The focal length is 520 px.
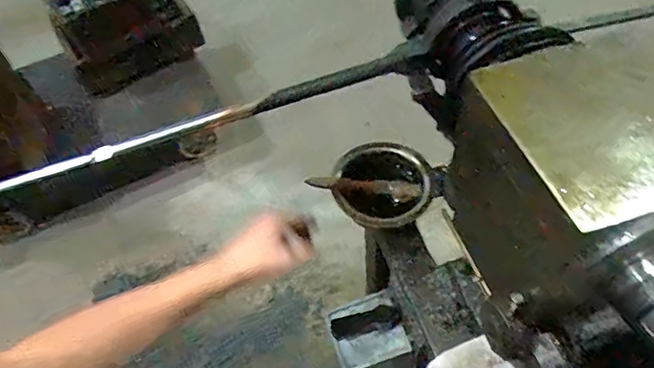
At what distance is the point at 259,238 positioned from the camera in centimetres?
57.0

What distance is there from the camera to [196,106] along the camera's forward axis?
1.824 feet

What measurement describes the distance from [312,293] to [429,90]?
0.918m

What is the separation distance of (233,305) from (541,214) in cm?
95.7

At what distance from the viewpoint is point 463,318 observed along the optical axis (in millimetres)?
641

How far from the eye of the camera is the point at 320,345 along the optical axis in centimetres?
136.9

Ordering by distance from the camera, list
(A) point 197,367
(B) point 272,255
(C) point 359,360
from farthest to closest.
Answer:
(A) point 197,367 > (C) point 359,360 > (B) point 272,255

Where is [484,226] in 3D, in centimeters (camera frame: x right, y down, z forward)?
(19.4, 5.2, 64.2)

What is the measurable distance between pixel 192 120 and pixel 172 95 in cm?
5.8

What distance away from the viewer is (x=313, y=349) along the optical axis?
136.9 centimetres

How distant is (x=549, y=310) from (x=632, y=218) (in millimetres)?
203

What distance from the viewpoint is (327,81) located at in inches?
22.74

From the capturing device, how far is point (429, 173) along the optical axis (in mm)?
698

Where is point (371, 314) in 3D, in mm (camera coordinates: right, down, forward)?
(57, 167, 668)

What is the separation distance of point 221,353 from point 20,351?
100.4 cm

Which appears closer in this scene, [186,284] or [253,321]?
[186,284]

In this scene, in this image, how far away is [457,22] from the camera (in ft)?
1.875

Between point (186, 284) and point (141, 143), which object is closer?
point (186, 284)

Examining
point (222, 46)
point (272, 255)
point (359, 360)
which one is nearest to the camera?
point (222, 46)

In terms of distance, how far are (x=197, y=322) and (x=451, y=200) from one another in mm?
921

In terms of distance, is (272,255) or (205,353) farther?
(205,353)

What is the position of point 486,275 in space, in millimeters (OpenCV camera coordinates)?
(198, 114, 650)

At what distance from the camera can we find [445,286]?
2.142ft
